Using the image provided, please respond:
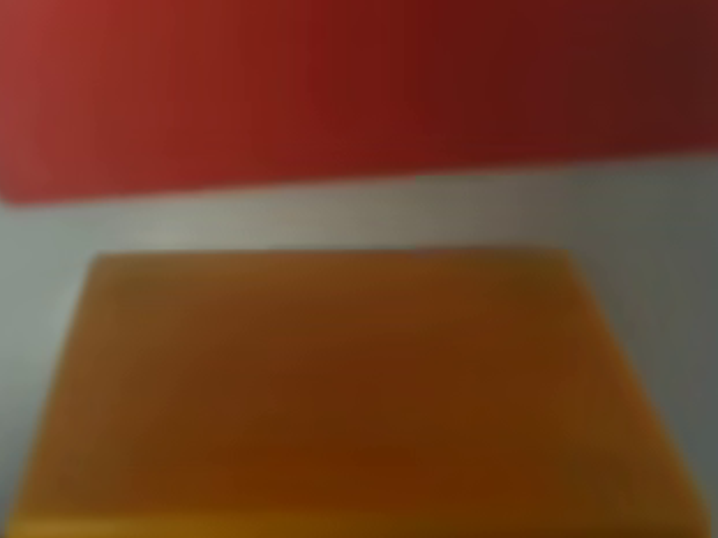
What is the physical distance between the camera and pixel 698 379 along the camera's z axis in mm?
120

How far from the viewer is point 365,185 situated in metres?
0.109

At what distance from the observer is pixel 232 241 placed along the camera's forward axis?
4.36 inches

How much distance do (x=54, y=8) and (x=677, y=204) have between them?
52mm

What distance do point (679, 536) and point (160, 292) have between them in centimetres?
4.3

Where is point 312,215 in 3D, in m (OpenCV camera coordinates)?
(-0.004, -0.004, 0.110)

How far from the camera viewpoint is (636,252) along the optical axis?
0.115 m

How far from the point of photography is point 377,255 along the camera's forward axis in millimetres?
113

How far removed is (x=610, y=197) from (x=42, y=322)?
0.152ft

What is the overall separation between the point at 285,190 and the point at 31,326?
23 mm

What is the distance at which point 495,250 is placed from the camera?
0.114m

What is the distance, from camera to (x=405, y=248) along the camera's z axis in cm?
11.3

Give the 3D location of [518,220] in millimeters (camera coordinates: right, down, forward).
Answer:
(13, -4, 113)

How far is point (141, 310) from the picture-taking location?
0.345 ft
